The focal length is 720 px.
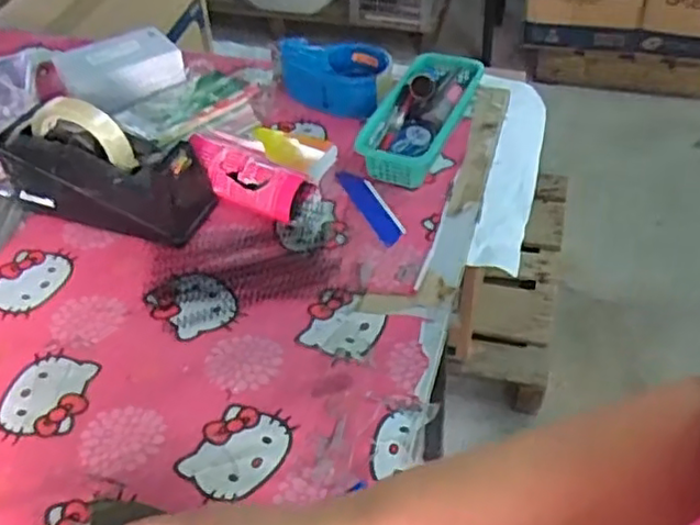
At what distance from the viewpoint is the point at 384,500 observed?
375 millimetres

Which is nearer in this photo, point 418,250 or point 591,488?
point 591,488

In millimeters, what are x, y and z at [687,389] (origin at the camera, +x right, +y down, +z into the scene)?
(185, 70, 384)

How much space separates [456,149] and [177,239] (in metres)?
0.334

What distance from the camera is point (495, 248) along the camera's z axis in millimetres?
1206

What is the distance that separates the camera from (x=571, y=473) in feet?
1.215

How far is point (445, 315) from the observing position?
662mm

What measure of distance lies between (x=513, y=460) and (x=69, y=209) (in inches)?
21.90

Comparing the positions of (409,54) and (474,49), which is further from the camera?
(474,49)

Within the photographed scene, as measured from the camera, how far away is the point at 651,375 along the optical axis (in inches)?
54.79

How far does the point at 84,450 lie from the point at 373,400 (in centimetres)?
23.1

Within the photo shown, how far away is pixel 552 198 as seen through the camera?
167.1 centimetres

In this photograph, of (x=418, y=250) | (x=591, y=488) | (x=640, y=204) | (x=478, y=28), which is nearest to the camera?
(x=591, y=488)

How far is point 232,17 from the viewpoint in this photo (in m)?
2.457

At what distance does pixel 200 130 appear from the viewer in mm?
824

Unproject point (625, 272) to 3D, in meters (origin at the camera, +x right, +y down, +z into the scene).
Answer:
(0.631, 0.024, 1.609)

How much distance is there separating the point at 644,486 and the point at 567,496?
1.54 inches

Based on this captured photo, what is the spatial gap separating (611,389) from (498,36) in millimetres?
1580

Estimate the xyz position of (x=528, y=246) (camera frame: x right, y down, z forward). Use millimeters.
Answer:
(394, -35, 1568)

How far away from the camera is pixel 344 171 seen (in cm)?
82.4

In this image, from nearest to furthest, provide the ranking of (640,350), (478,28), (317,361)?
1. (317,361)
2. (640,350)
3. (478,28)

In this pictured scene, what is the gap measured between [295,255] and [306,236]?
0.028 m
